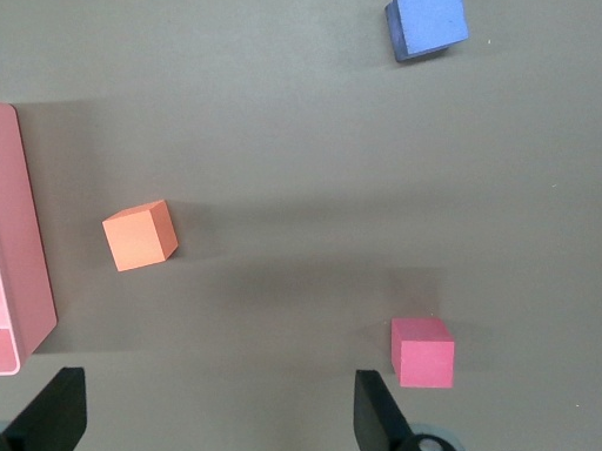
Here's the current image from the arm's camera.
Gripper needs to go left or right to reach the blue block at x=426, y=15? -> Right
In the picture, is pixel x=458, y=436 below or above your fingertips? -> Below
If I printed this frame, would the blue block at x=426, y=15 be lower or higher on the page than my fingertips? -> Higher
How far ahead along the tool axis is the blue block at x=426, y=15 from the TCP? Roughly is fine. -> 12 in
